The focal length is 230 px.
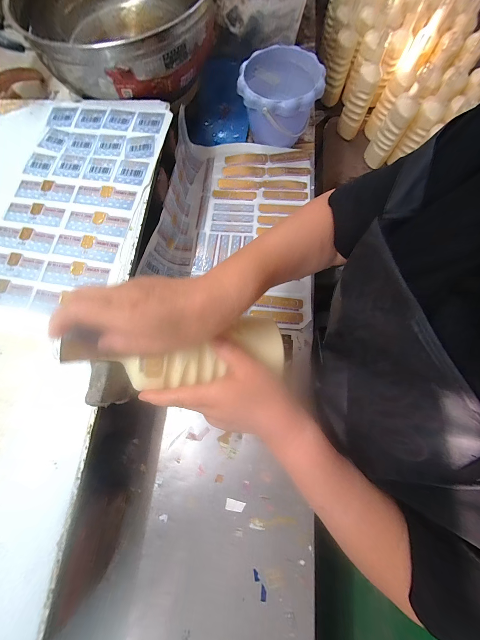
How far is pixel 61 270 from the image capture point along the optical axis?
0.325 m

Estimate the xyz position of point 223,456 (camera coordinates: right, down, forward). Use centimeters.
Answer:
(-2.7, 21.7, 37.3)

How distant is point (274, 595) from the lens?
1.066ft

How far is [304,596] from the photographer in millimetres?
320

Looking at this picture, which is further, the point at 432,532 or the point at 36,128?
the point at 36,128

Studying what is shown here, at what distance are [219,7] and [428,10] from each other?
0.811 meters

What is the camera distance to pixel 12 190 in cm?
36.6

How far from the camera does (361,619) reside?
385 millimetres

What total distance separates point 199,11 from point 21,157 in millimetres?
354

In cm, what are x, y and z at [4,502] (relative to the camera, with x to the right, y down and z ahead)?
(-26.2, 20.3, 26.2)

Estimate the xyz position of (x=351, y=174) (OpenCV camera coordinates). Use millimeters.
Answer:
(401, -523, 845)

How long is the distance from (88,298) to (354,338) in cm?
26.6

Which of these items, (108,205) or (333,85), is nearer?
(108,205)

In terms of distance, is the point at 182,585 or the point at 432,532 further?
the point at 182,585

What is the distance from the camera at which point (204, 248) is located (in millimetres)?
467

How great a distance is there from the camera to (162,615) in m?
0.324

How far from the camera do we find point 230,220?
0.483m

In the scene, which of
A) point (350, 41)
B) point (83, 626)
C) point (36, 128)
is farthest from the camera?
point (350, 41)

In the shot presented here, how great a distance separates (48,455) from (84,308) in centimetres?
21.4

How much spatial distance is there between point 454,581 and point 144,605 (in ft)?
1.264

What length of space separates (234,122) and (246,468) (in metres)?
0.723

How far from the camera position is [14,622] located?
9.31 inches

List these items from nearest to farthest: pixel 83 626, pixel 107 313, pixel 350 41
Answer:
pixel 107 313, pixel 83 626, pixel 350 41
